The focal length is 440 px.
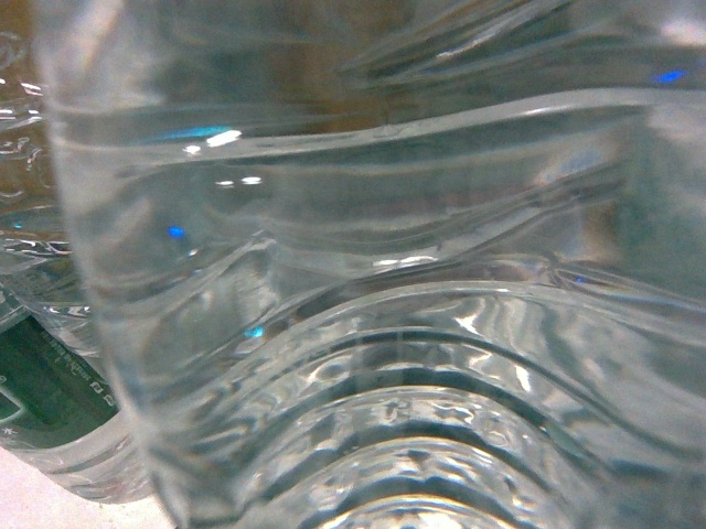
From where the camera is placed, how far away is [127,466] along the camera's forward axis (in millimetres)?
178

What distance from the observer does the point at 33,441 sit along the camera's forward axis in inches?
5.91

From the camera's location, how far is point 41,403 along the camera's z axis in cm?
14.1

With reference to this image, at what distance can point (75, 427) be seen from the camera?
0.500ft

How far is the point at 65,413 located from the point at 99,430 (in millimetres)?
16

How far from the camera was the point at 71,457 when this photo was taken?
0.530 ft

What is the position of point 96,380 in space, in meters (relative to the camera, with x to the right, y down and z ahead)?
(-0.090, 0.037, 0.150)

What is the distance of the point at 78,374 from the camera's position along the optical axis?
0.145 metres

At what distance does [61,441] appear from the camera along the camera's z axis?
6.04 inches

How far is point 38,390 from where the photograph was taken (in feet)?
0.453

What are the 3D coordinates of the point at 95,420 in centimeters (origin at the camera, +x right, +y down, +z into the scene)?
(-9.4, 5.2, 15.6)

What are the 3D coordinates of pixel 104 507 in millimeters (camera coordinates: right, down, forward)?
(-116, 107, 199)

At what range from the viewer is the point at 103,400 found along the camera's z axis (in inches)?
6.08
